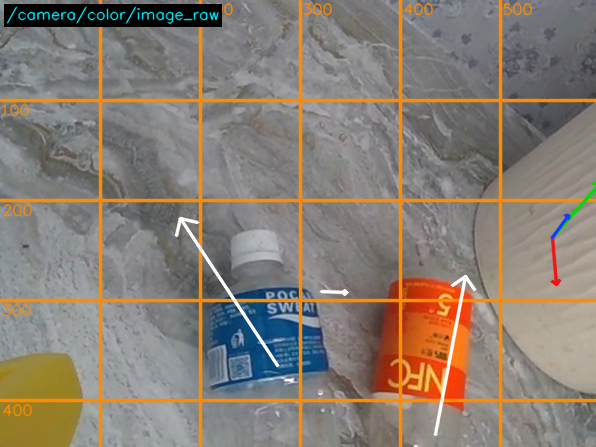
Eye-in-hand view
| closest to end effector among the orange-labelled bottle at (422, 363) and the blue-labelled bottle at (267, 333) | the blue-labelled bottle |
